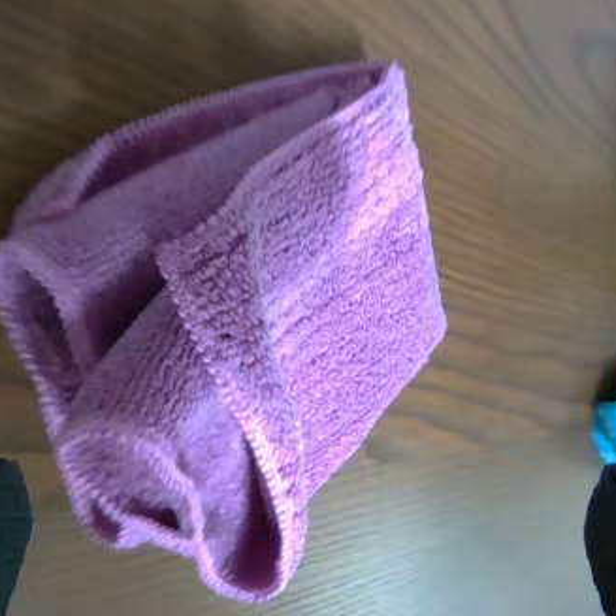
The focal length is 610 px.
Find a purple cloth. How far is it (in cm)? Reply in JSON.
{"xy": [215, 287], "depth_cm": 12.9}
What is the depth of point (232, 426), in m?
0.143
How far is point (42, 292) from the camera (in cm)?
14.0
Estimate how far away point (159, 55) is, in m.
0.176
